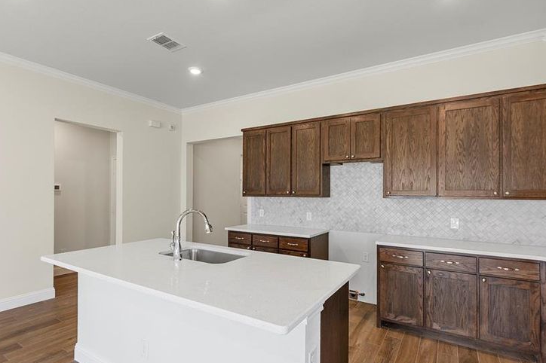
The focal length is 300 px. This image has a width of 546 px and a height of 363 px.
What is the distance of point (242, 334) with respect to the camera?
59.8 inches

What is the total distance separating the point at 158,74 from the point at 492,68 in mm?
3842

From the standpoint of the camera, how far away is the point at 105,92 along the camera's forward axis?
14.5ft

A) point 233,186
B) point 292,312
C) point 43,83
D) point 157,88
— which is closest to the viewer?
point 292,312

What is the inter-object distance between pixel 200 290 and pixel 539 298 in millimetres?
2591

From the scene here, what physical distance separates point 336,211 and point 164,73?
286cm

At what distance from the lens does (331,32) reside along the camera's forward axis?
2.86 meters

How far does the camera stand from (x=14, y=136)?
354 cm

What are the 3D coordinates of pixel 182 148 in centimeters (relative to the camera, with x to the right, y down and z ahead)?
(-168, -60, 559)

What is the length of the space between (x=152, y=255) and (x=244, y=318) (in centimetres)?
136

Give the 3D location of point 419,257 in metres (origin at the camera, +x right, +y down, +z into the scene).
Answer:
(1.37, 0.72, 2.74)

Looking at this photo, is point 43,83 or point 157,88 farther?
point 157,88

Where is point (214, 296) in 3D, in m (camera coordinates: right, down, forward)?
(-0.27, 0.54, 1.38)

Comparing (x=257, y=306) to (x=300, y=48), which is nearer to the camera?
(x=257, y=306)

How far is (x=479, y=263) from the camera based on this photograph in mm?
2477

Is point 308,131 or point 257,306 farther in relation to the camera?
point 308,131

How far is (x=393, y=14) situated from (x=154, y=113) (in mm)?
3989

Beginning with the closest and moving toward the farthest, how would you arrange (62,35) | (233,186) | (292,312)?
(292,312)
(62,35)
(233,186)

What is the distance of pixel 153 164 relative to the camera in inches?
200

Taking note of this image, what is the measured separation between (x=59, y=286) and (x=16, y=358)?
2067 millimetres

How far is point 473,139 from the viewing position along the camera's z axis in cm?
275

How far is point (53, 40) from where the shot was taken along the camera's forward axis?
310cm

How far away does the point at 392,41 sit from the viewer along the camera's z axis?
9.89ft
